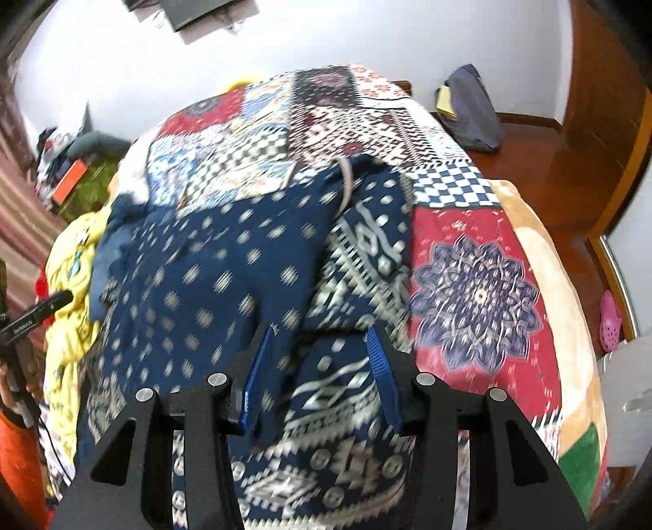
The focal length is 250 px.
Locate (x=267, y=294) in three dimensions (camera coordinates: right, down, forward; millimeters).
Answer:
(-37, 18, 181)

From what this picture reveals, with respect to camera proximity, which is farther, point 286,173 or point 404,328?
point 286,173

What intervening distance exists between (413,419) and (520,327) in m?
0.147

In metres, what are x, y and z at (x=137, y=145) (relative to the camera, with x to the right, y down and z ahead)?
(-0.481, -0.333, 0.479)

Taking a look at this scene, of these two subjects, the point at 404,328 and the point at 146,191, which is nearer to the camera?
the point at 404,328

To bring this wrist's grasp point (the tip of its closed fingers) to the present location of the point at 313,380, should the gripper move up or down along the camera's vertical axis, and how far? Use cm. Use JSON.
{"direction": "down", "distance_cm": 4.1}

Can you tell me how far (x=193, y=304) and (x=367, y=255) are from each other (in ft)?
0.492

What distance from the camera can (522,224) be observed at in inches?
7.73

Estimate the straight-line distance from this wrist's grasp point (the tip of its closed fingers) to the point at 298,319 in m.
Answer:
0.047

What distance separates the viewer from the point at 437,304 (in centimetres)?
17.5

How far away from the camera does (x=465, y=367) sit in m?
0.141

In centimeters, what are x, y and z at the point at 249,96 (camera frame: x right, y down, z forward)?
(-17.3, -44.4, 50.8)

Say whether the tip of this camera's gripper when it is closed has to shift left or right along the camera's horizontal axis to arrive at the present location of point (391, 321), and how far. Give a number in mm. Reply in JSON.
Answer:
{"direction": "right", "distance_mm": 47}

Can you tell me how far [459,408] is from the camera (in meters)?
0.060

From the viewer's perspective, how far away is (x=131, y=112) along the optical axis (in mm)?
976

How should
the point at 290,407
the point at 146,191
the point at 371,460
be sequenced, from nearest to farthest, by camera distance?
1. the point at 371,460
2. the point at 290,407
3. the point at 146,191

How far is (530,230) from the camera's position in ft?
0.633

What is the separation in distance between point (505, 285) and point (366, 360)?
0.129 m

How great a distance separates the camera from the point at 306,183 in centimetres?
21.7

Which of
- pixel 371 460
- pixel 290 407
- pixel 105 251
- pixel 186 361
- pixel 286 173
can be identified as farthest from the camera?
pixel 105 251

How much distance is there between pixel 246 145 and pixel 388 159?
0.232 metres

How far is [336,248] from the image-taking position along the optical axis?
0.204m

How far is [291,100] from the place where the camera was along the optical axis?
0.406 meters

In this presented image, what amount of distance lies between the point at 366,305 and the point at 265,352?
0.299 feet

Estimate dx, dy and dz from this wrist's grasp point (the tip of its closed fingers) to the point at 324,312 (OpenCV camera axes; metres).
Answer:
(0.003, -0.008, 0.043)

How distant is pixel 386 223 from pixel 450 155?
0.658 feet
